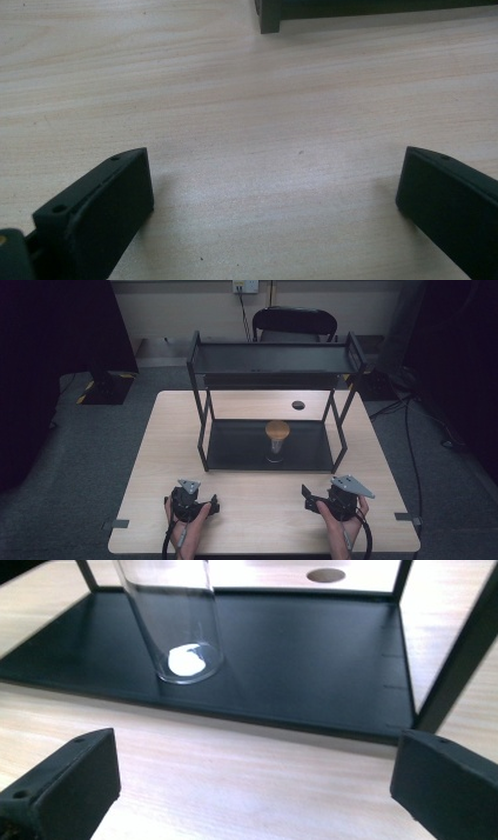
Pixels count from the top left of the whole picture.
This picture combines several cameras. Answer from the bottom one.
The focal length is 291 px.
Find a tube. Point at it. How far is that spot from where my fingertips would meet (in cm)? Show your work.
Where the fingertips would meet: at (250, 736), depth ≈ 11.2 cm
Tube: at (175, 620), depth ≈ 20.4 cm
Ahead = object depth - fingertip depth = 20.4 - 11.2 = 9.2 cm
Right of the fingertips ≈ -4.6 cm
Down from the fingertips ≈ -7.6 cm
Total distance = sqrt(ahead^2 + right^2 + down^2) = sqrt(9.2^2 + (-4.6)^2 + (-7.6)^2) = 12.8 cm
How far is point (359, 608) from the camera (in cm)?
29.3
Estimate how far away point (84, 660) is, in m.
0.290
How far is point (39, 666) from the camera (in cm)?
29.2
